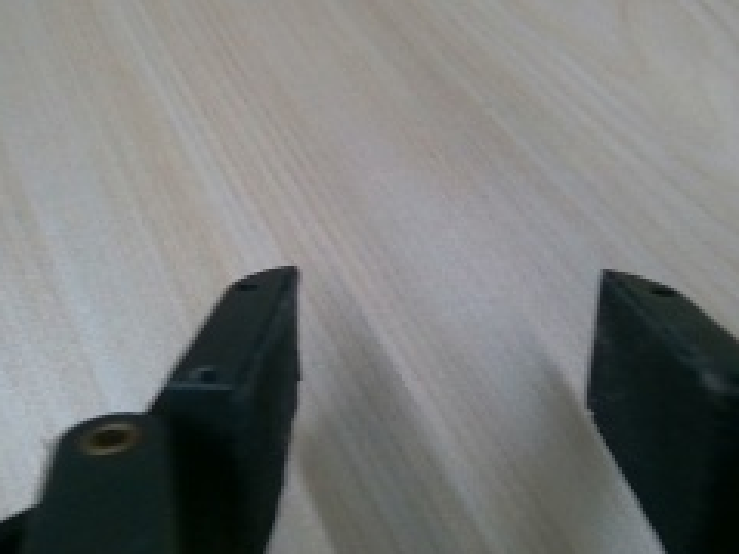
Q: Would you say the point at (533,190) sits under 62 millimeters away from the camera?
A: No
Q: I need to know if the point at (712,360) is closer than 140 millimeters to the camera.
A: Yes
Q: Quick sanity check: the point at (202,311) more than 300 millimeters out from the camera?
A: No
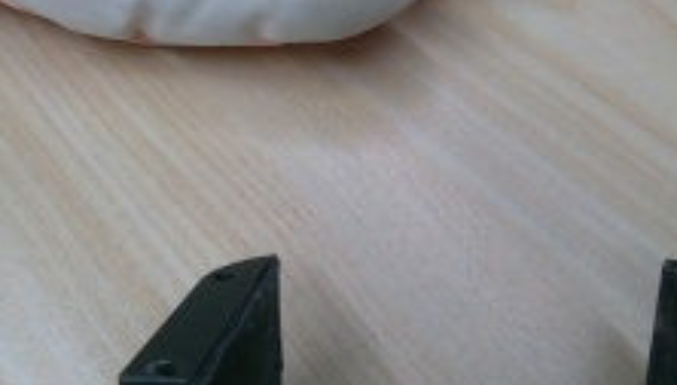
Q: Would you say the point at (44,65) sits under 85 millimeters away from the camera?
A: No
Q: I need to know if the point at (620,221) is closer than 60 millimeters to the camera.
A: No
Q: Quick sanity check: the point at (309,276) more than 50 millimeters out from the camera?
A: Yes
